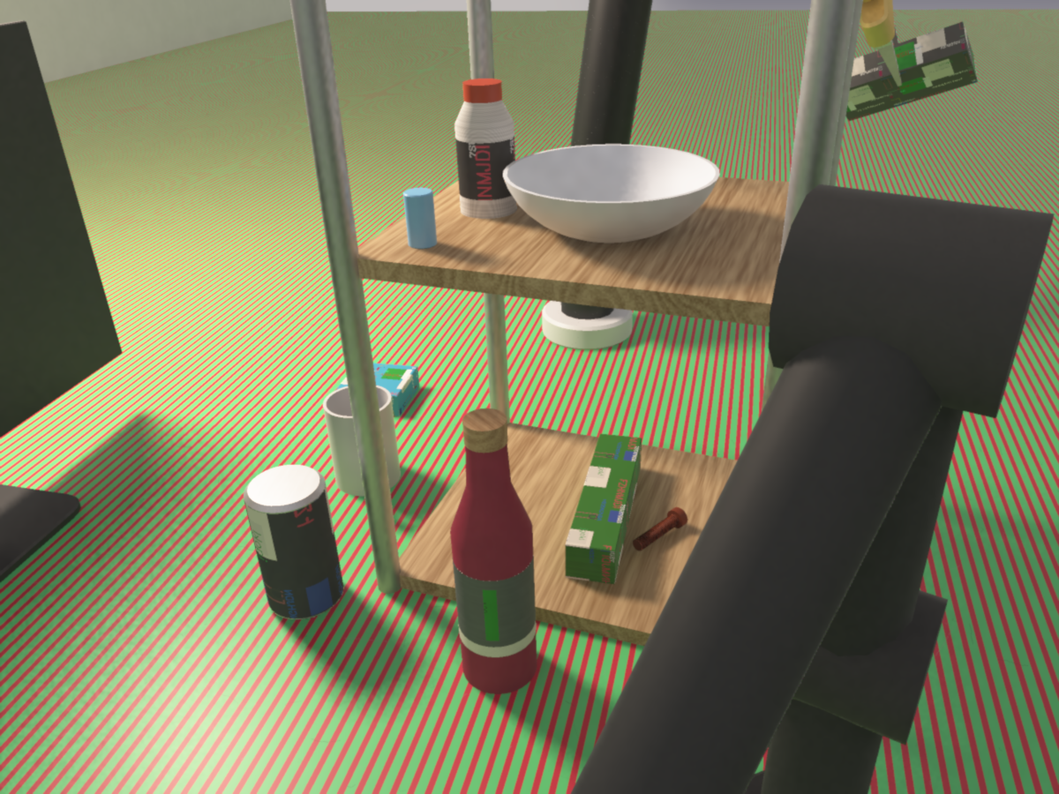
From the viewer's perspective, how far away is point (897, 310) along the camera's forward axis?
0.979 feet

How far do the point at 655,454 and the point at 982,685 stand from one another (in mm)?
374

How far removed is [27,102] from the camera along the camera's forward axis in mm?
876

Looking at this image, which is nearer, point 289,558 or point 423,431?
point 289,558

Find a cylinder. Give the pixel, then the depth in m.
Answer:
(420, 218), 0.627 m

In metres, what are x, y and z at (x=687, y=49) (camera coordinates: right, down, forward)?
(0.632, -1.393, 3.485)

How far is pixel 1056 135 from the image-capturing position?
212.9cm

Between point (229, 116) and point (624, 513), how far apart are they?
2.28m

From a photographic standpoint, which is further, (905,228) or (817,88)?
(817,88)

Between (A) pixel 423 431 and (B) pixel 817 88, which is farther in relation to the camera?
(A) pixel 423 431

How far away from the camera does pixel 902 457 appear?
0.31 meters

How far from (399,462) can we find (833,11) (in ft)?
2.08

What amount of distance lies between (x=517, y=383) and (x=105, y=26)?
10.734 feet

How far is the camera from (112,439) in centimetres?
101.6

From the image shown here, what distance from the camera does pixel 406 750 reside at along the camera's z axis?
631 millimetres

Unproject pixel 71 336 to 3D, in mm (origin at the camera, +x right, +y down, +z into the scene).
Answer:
(-509, -67, 964)

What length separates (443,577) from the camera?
0.77 metres

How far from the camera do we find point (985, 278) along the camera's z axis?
0.29 meters
